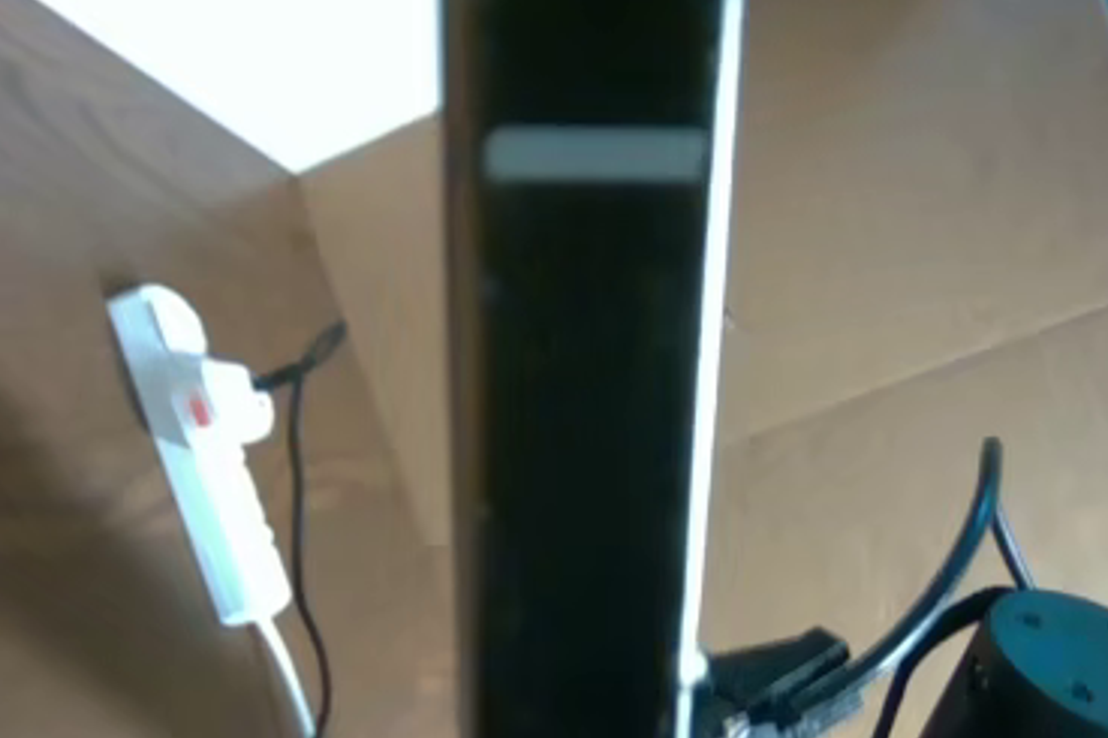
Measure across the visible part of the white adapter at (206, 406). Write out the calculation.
True size ≈ 20.9 cm
Endpoints: (162, 287), (282, 609)
Size in the image = √((282 - 162)² + (609 - 287)²) = 344 px
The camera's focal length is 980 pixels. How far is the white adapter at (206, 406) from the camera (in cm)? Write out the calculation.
Distance from the camera = focal length × true size / size in the image = 980 × 20.9 / 344 = 59.5 cm
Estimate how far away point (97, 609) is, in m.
0.473
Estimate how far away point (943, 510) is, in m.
0.911
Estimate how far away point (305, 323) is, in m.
0.893
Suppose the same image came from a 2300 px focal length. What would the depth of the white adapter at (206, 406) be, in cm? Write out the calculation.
Distance from the camera = focal length × true size / size in the image = 2300 × 20.9 / 344 = 139.7 cm
